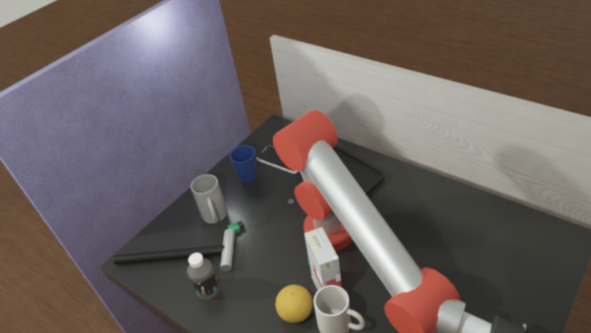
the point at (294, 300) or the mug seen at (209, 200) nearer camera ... The point at (294, 300)
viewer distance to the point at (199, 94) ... 1.5 m
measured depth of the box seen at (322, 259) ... 1.0 m
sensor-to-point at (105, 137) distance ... 1.3 m
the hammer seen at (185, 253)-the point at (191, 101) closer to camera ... The hammer seen at (185, 253)
